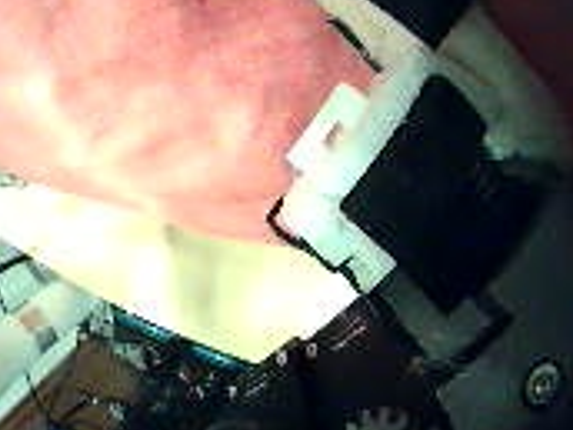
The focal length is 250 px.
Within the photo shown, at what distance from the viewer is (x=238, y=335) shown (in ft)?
0.956

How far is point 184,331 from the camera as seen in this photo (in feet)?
1.003

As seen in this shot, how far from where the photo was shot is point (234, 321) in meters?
0.283

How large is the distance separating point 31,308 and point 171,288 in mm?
266

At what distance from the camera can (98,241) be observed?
10.59 inches

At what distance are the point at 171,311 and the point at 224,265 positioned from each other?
122 millimetres

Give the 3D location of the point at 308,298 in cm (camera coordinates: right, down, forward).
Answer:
(2.5, 8.4, 25.6)

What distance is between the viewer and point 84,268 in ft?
0.971

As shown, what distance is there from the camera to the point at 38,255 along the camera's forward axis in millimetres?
310

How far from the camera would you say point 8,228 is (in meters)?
0.303

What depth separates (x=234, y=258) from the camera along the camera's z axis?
0.815 ft

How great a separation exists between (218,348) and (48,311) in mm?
291

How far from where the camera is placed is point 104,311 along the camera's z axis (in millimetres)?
387

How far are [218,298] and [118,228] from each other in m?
0.150

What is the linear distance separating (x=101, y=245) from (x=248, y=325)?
0.221 m

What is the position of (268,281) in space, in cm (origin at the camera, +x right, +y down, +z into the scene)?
(-1.7, 6.8, 25.4)

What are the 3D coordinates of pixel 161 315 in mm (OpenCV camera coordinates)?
(-164, 142, 302)
